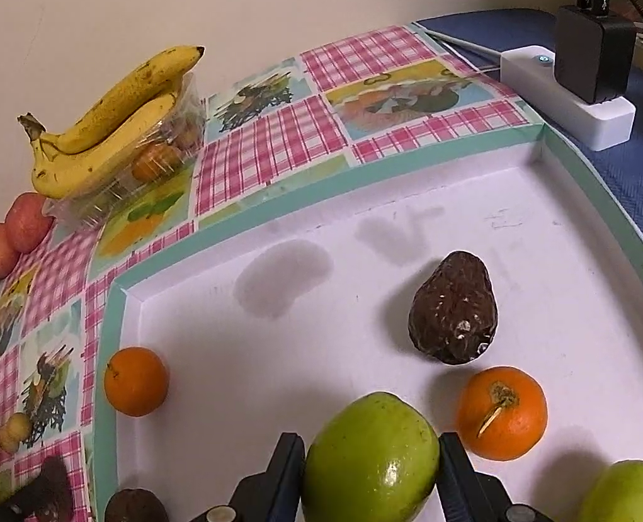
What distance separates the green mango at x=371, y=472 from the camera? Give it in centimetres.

8.4 cm.

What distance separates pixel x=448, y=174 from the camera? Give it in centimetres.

21.6 cm.

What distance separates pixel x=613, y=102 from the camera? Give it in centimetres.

20.0 cm.

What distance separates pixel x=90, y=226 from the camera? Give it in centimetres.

37.1 cm.

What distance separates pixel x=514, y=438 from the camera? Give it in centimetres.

11.0 cm.

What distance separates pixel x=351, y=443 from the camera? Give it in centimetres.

9.1 cm.

